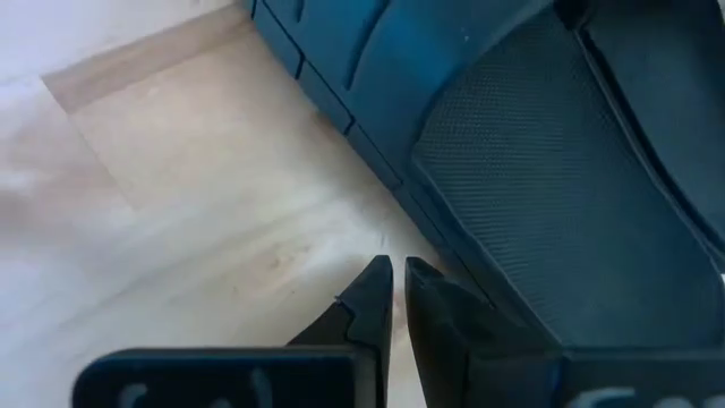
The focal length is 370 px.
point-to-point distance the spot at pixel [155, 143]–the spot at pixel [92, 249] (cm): 3.6
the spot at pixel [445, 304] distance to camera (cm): 7.3
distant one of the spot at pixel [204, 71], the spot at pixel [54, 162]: spot at pixel [204, 71]
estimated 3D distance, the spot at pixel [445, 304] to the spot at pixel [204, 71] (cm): 10.9
